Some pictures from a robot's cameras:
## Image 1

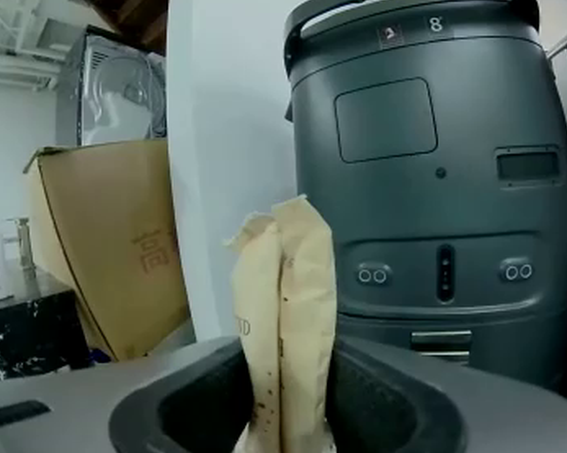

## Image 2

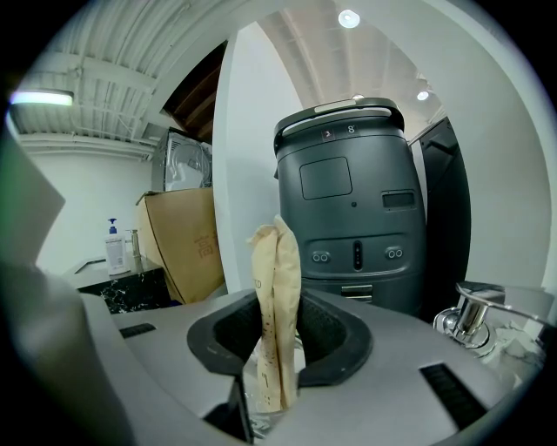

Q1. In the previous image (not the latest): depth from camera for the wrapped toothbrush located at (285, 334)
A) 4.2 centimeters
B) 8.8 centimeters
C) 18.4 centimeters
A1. B)

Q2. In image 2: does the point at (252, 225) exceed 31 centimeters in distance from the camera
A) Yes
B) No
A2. A)

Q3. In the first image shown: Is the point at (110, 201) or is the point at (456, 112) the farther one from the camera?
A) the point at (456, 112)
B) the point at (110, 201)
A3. B)

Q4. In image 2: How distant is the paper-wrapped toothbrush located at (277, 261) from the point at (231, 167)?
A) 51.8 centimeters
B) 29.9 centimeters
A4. A)

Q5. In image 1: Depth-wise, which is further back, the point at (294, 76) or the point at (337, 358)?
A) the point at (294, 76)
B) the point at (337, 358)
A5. A)

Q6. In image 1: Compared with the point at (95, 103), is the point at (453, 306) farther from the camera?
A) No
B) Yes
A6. A)

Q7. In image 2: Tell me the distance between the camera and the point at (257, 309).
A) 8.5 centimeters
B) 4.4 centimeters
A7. A)

